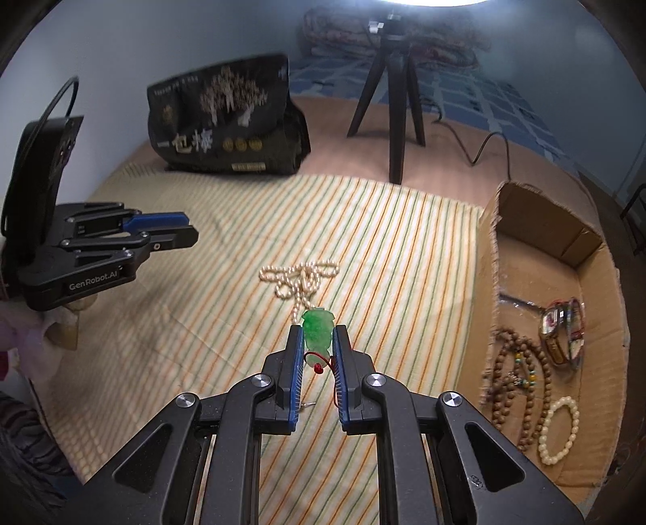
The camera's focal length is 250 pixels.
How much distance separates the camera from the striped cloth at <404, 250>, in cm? Estimated at 21.2 cm.
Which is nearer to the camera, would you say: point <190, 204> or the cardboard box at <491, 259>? Closer: the cardboard box at <491, 259>
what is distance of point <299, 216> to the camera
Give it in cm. Maybe 24.5 cm.
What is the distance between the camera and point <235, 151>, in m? Maybe 0.260 m.
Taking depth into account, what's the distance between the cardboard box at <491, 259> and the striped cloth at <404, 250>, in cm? Best guess: 8.6 cm.
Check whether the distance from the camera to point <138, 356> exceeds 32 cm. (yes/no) no
